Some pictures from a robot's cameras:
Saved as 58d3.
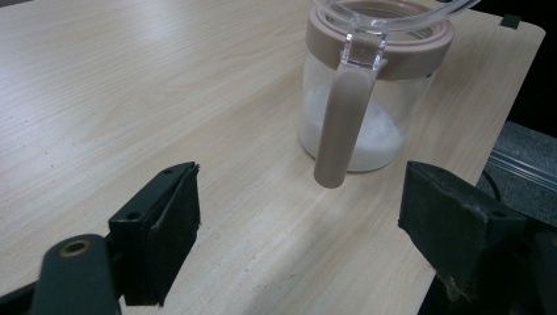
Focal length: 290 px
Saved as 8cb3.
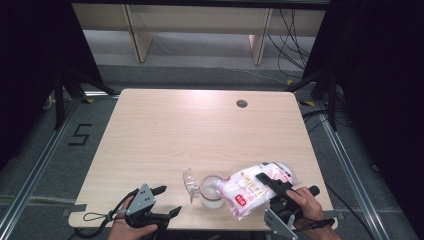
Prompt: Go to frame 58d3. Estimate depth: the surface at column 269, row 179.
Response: 0.198 meters

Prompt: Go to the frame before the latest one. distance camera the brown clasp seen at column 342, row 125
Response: 0.136 meters

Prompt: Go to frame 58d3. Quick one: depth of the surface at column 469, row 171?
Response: 0.208 meters

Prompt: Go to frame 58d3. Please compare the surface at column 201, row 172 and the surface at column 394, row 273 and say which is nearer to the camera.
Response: The surface at column 394, row 273

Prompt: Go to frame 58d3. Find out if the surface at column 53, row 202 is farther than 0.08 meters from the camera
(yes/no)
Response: Yes

